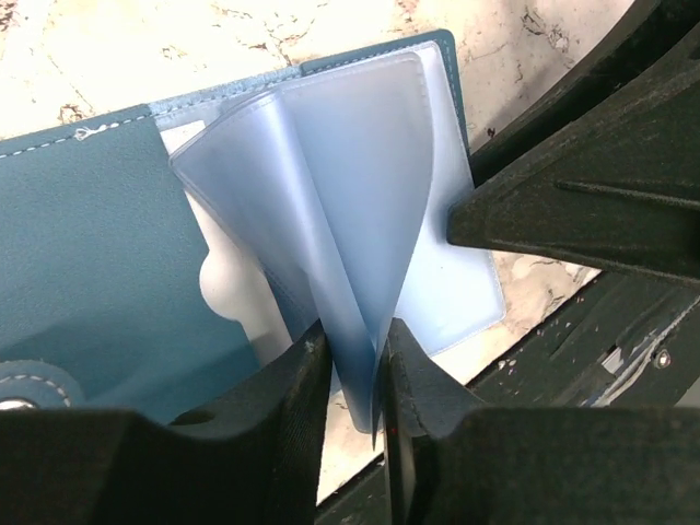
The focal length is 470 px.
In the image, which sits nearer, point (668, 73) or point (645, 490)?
point (645, 490)

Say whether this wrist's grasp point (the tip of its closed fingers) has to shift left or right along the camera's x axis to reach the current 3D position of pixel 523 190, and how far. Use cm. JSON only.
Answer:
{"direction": "right", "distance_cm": 4.8}

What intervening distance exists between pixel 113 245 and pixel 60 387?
0.122ft

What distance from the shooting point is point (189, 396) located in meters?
0.143

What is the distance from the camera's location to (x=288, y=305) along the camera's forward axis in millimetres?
146

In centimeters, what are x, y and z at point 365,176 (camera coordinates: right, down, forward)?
(0.5, -2.5, 14.0)

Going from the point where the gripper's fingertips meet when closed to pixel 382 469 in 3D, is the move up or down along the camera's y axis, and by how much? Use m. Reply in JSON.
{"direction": "down", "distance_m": 0.062}

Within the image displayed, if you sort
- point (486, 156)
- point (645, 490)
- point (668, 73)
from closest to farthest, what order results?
point (645, 490) → point (668, 73) → point (486, 156)

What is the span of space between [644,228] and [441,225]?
6.0cm

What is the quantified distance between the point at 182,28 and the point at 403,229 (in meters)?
0.082

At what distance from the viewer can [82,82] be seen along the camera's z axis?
0.389 ft

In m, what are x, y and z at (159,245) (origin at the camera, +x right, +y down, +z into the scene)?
(-0.052, -0.005, 0.132)

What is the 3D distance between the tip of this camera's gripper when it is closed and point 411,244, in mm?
31

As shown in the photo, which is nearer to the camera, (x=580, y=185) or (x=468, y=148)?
(x=580, y=185)

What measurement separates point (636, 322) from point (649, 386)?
0.046m

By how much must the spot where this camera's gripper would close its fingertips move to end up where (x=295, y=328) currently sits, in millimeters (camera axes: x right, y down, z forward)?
(-19, 0, 1)

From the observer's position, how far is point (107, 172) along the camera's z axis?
12.4cm

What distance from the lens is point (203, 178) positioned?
0.420 ft

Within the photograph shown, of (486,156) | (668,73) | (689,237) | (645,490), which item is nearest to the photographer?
(645,490)

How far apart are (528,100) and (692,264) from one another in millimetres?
93

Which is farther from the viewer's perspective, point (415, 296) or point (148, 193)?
point (415, 296)

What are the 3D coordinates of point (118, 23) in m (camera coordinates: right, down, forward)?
(-0.057, -0.059, 0.120)

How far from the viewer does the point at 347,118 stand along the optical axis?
13.7 cm

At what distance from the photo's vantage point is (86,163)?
122 millimetres

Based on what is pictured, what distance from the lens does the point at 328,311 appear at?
129 mm

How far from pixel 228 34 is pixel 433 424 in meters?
0.116

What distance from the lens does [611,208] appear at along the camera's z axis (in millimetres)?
132
